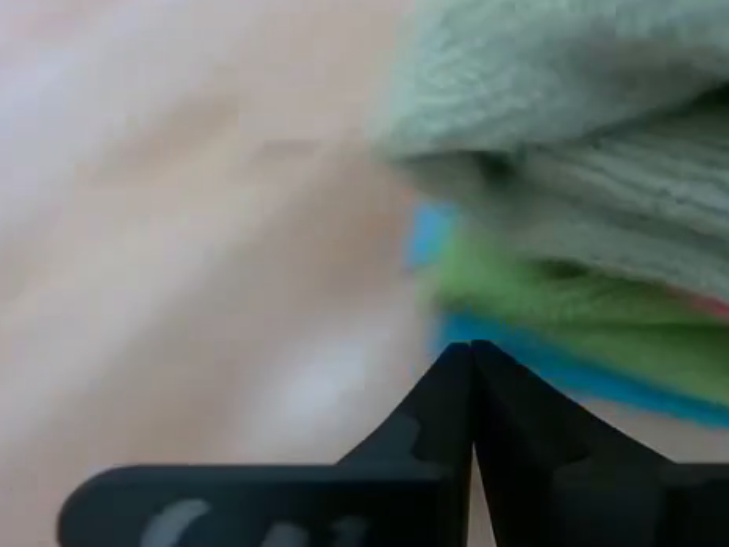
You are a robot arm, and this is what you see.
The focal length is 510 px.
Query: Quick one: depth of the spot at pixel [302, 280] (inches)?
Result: 5
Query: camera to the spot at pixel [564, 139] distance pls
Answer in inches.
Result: 3
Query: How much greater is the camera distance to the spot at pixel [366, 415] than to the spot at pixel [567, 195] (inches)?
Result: 1
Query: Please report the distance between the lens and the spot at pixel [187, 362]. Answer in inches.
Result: 5
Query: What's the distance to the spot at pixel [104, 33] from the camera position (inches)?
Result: 6
